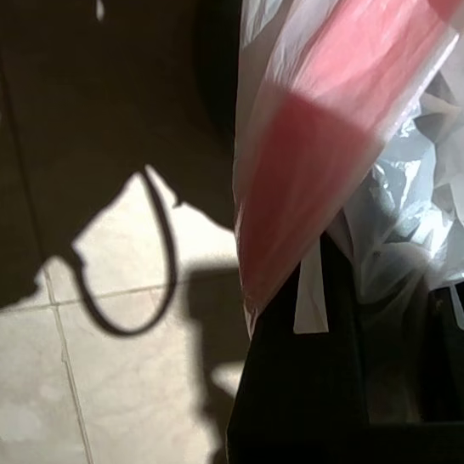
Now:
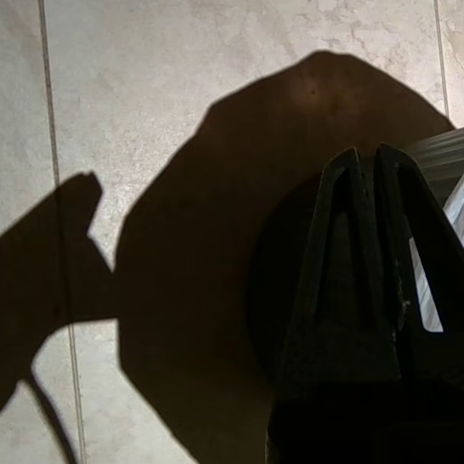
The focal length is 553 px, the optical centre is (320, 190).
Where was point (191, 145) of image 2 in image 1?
out of view
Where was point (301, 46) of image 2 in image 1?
out of view
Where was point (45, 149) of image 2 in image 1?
out of view
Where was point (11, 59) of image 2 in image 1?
out of view
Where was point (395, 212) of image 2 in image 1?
on the gripper
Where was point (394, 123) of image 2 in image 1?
out of view
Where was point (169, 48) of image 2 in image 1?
out of view
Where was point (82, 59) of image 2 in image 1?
out of view
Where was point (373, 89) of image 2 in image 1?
out of view
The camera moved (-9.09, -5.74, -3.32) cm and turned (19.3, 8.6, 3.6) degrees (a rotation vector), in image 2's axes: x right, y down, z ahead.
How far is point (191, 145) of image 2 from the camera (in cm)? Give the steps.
In image 1: out of view, so can't triangulate
Depth by eye ≈ 37.4 cm
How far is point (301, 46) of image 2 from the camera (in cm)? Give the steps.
In image 1: out of view, so can't triangulate
Depth by eye ≈ 41.5 cm
